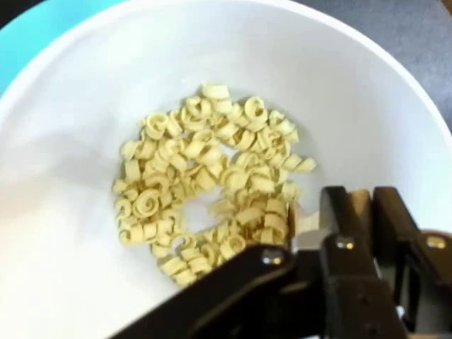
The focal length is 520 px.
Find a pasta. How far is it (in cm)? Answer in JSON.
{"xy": [196, 169], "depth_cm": 42.2}
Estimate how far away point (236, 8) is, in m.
0.284
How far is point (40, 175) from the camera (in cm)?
32.9
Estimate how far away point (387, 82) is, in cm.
30.7
